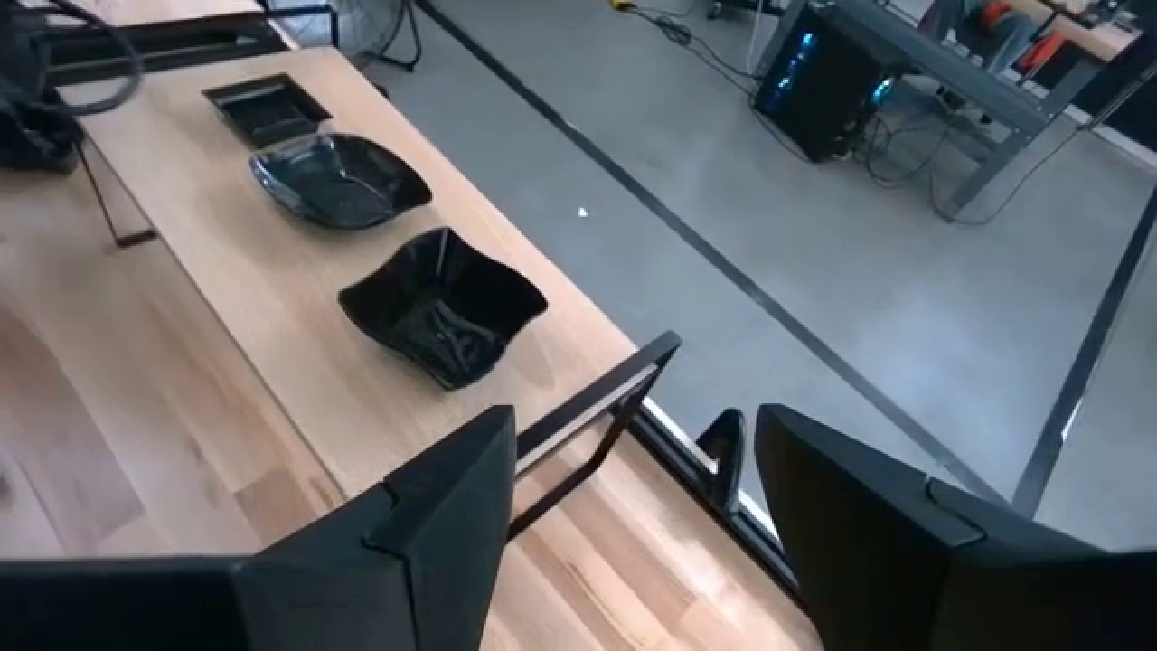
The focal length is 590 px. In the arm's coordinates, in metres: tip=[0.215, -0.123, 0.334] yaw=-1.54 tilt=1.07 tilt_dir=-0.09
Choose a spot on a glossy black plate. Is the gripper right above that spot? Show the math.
Glossy black plate: at (443, 306)
Going straight down, the gripper lands: below the picture
Gap right in the picture ≈ -0.060 m
Gap up in the picture ≈ 0.177 m
Picture right, in the arm's axes = (cos(yaw), sin(yaw)) = (cos(-1.54), sin(-1.54)) = (0.031, -1.000)
Picture up, in the arm's axes = (-sin(yaw), cos(yaw)) = (1.000, 0.031)
Move = gap right × picture right + gap up × picture up = -0.060 × (0.031, -1.000) + 0.177 × (1.000, 0.031) = (0.175, 0.065) m
Target = tip + move = (0.215, -0.123) + (0.175, 0.065) = (0.390, -0.058) m
Distance to move = √(0.175² + 0.065²) = 0.187 m
Lined up (within 0.02 m)? 0.187 ≥ 0.02, so no
